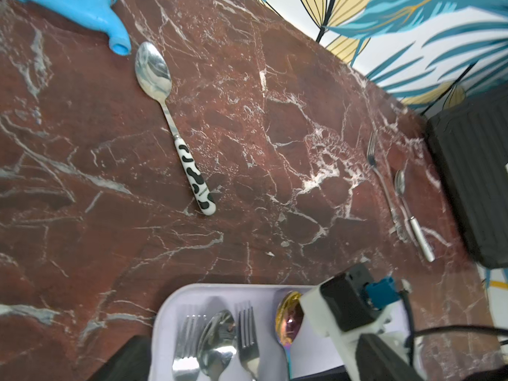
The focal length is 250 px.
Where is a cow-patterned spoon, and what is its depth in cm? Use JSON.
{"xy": [150, 65], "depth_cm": 25.7}
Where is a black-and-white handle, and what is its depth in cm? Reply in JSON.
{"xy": [202, 194], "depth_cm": 25.4}
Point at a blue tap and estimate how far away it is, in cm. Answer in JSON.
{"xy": [83, 6], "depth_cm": 23.4}
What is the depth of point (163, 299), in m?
0.220
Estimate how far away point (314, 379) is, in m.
0.223
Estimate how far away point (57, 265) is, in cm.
18.8
